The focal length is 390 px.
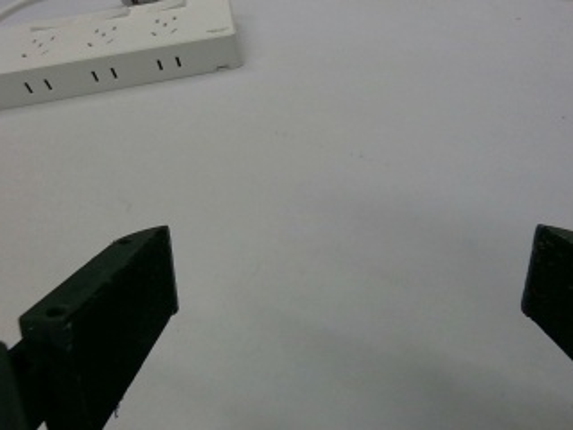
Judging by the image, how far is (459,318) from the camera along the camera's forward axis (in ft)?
0.440

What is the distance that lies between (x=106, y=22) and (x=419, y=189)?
10.39 inches

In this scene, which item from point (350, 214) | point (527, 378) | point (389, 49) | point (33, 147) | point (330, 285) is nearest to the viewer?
point (527, 378)

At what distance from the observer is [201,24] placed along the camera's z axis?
27.6 centimetres

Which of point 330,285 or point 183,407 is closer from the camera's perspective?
point 183,407

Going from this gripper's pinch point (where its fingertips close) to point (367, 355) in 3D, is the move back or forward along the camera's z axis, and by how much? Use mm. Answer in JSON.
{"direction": "forward", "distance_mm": 18}

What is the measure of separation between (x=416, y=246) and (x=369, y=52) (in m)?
0.173

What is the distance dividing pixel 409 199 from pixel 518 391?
8.7 cm

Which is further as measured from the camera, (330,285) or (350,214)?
(350,214)

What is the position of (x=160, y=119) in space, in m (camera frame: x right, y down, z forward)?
(-0.078, -0.059, 0.246)

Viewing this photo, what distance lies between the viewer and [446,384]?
4.73 inches

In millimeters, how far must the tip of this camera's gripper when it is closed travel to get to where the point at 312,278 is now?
46

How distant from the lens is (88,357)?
64 millimetres

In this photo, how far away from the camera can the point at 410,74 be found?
0.809 feet

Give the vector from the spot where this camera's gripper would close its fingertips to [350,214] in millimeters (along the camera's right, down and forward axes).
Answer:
(12, -9, 62)

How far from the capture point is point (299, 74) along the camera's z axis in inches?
10.34

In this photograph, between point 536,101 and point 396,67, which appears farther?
point 396,67

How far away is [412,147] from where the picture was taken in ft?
0.650

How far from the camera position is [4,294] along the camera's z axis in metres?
0.169

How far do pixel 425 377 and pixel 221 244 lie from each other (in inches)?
3.80

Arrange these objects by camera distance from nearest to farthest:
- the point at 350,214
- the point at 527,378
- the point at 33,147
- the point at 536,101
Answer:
the point at 527,378 < the point at 350,214 < the point at 536,101 < the point at 33,147

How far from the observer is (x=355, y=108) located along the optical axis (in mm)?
228

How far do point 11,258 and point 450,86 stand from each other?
250 millimetres

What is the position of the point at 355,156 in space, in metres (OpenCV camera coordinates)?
(0.036, -0.030, 0.199)

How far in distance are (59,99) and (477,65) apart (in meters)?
0.283

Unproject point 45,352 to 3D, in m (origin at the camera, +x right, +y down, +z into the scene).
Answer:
(-0.036, 0.021, 0.060)

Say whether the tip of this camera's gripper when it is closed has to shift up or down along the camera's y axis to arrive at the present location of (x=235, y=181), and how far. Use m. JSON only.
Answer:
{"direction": "up", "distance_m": 0.025}
